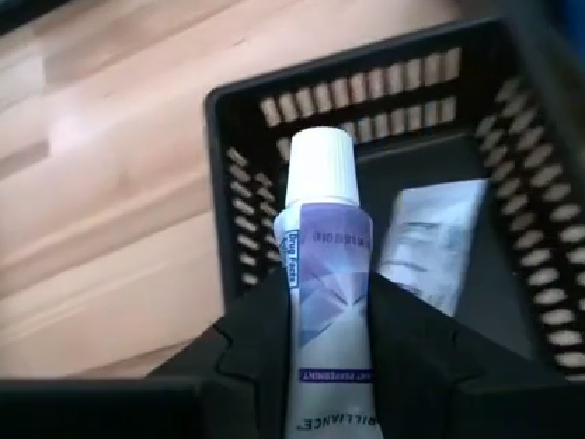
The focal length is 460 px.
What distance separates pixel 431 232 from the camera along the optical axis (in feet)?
0.548

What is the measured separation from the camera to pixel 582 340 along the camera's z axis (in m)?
0.144

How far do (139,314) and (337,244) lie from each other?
0.139 metres

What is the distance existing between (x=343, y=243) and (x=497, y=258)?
0.359ft

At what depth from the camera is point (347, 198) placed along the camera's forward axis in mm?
102

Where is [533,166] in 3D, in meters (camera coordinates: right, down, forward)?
(0.083, -0.018, 0.156)

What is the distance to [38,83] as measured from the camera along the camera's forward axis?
10.52 inches

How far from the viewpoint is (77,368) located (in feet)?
0.660

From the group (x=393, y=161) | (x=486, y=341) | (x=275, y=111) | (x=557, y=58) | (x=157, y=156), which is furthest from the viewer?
(x=157, y=156)

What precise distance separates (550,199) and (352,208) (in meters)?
0.086

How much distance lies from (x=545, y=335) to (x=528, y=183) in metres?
0.055

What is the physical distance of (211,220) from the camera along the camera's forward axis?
0.213m

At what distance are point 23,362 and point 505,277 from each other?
21.5 cm

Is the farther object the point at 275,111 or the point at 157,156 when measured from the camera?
the point at 157,156

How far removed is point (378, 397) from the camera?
0.090m

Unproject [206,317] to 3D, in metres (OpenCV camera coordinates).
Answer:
(-0.037, 0.043, 0.197)

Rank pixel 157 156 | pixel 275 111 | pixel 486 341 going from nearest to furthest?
pixel 486 341 → pixel 275 111 → pixel 157 156

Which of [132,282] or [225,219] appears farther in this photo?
[132,282]

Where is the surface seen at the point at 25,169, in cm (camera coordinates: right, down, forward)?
(-14.8, -2.8, 24.7)

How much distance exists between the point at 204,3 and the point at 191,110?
73 mm

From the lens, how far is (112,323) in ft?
0.674

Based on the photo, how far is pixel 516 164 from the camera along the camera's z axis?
6.55 inches

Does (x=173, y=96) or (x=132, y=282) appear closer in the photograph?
(x=132, y=282)
